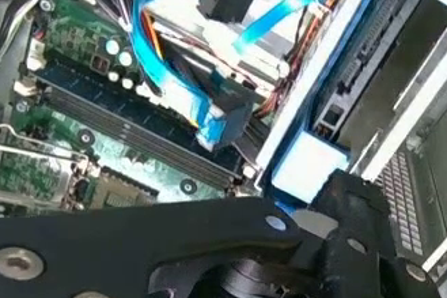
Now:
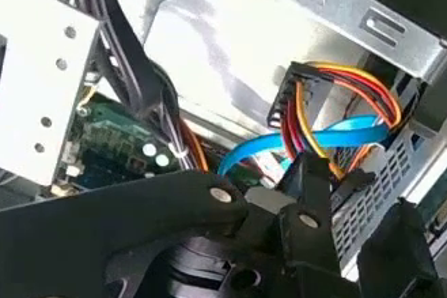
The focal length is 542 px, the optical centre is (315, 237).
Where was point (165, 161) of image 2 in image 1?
[127, 59]
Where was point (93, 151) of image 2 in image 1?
[57, 51]
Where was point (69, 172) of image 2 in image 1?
[31, 65]
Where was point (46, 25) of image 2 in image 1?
out of view
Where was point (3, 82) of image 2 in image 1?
out of view
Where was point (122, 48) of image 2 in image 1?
out of view
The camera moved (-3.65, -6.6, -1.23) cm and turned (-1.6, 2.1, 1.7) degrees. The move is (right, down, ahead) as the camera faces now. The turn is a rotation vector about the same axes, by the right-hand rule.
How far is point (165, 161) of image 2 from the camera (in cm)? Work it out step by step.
Match in image 1: (127, 59)
Lens distortion: small
With the camera's turn undone = (127, 59) rotated by (1.6, -2.1, -1.7) degrees = (97, 46)
Parallax in y = 46 − 161 = -115 px
Pixels from centre = 46 − 237 = -191 px
Depth = (focal length × move down − pixels from centre × move ahead) ÷ parallax = (542 × (-6.6) − (-191) × (-1.23)) ÷ (-115) = (-3577.2 − 234.93) ÷ (-115) = -3812.13 ÷ (-115) = 33.1 cm
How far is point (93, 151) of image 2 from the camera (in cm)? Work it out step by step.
Match in image 1: (57, 51)
Lens distortion: small
With the camera's turn undone = (57, 51) rotated by (1.6, -2.1, -1.7) degrees = (24, 39)
Parallax in y = 39 − 151 = -112 px
Pixels from centre = 39 − 237 = -198 px
Depth = (focal length × move down − pixels from centre × move ahead) ÷ parallax = (542 × (-6.6) − (-198) × (-1.23)) ÷ (-112) = (-3577.2 − 243.54) ÷ (-112) = -3820.74 ÷ (-112) = 34.1 cm
